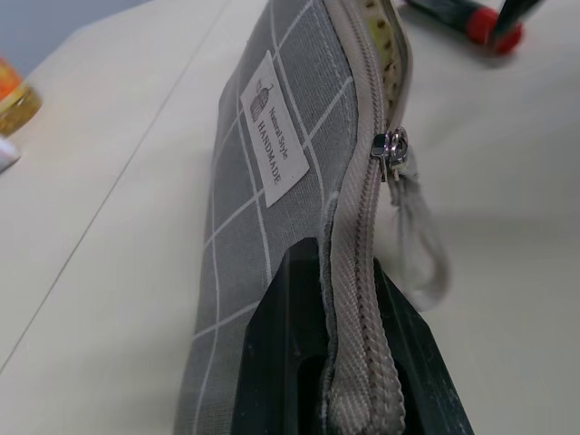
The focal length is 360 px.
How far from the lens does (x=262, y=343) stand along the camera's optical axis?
0.064 meters

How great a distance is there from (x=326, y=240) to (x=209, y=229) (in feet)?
0.413

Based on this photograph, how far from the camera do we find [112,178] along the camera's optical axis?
0.286 metres

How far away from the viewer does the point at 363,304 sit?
0.212ft

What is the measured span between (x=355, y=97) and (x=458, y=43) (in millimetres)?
173

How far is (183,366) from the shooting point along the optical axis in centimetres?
14.9

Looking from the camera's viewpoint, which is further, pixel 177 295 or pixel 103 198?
pixel 103 198

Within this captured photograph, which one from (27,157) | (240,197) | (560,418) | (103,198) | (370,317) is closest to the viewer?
(370,317)

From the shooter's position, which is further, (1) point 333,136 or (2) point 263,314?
(1) point 333,136

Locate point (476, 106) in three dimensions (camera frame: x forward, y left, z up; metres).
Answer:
(0.180, -0.094, 0.057)

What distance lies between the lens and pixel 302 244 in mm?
81

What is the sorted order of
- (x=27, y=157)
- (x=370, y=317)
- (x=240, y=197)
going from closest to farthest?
(x=370, y=317), (x=240, y=197), (x=27, y=157)

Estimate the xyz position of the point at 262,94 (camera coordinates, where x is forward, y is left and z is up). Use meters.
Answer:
(0.141, 0.011, 0.049)

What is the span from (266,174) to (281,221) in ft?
0.072

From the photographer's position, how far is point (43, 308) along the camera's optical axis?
0.218 metres

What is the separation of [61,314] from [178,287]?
8.6 centimetres

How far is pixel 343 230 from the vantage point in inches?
2.80

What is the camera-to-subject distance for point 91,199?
0.910ft

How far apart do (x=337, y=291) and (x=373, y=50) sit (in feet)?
0.217

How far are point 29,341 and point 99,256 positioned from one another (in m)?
0.060

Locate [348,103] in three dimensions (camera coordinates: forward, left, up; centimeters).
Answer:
(9.3, -1.5, 3.0)

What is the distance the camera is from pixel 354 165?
79mm

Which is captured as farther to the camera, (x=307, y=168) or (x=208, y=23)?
(x=208, y=23)
